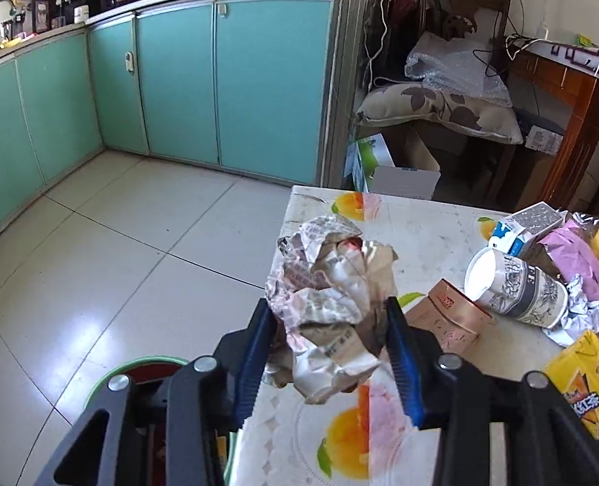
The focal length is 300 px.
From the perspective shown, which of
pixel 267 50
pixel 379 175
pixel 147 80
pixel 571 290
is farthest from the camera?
pixel 147 80

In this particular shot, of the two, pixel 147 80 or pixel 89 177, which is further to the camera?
pixel 89 177

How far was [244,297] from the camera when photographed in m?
0.787

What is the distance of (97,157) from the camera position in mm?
1367

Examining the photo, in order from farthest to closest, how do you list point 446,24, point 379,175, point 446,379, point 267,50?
point 446,24
point 267,50
point 379,175
point 446,379

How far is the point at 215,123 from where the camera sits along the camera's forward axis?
1.075 meters

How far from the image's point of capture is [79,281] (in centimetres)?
77.7

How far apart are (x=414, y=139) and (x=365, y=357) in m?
0.905

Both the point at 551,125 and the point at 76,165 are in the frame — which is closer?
the point at 551,125

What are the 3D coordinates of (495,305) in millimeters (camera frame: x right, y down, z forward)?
(164, 55, 214)

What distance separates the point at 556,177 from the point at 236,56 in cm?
99.3

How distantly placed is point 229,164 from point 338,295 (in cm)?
117.8

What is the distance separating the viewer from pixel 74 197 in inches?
43.32

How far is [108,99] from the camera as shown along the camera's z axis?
116.8 cm

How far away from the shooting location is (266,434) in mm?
162

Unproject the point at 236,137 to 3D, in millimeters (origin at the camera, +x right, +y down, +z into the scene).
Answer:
(-246, -395, 1087)

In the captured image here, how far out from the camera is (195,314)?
29.13 inches

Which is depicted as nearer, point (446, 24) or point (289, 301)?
point (289, 301)

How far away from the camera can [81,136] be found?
122.9 centimetres

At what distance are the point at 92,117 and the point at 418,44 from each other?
1600 millimetres

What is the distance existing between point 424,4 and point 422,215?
113.6 cm

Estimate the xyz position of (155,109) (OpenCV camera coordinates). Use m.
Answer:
(-0.637, -0.563, 1.121)

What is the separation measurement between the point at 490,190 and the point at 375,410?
1.101m
